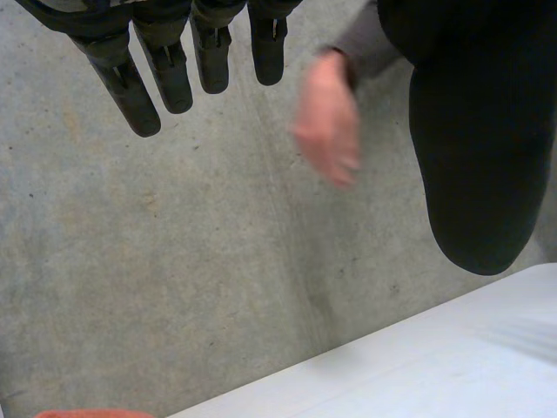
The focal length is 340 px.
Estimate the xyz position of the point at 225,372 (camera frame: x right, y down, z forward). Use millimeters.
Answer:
(-107, 321, 681)

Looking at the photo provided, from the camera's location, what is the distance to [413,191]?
0.819m

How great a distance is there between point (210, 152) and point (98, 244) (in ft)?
0.912

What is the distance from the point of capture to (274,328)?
2.336 ft

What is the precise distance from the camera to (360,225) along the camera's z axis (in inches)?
30.60

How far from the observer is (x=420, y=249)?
81.1 cm

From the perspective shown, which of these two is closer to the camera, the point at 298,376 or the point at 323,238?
the point at 298,376

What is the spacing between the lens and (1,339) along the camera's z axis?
0.593m

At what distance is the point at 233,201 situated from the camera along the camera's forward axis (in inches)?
28.02

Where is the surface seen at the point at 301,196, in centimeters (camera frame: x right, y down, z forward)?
(4.8, -3.4, 74.9)

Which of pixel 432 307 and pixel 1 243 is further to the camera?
pixel 432 307

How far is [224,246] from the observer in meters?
0.700

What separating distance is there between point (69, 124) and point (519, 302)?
3.133 feet

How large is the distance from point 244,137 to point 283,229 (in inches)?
8.42

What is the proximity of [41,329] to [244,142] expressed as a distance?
51.9cm

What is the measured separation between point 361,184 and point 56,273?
2.119 ft

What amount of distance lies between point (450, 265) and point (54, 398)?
0.872 m

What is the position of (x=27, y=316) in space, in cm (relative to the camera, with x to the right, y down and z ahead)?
(-45.0, 18.7, 60.5)

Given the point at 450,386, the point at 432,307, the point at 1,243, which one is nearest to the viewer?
the point at 450,386

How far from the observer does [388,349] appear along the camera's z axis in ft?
2.146

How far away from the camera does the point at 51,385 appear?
23.88 inches

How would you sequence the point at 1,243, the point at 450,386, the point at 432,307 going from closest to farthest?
the point at 450,386 < the point at 1,243 < the point at 432,307

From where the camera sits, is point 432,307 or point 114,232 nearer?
point 114,232
